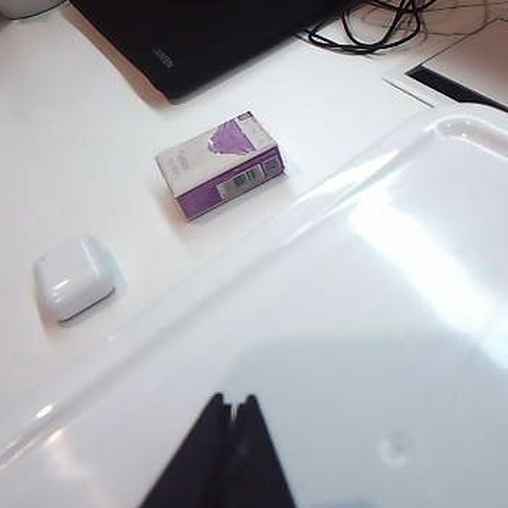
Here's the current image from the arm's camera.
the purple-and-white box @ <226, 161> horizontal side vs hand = Left.
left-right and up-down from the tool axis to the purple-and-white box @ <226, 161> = Left: 4 centimeters, down: 14 centimeters.
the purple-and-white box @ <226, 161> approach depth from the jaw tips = 30 centimeters.
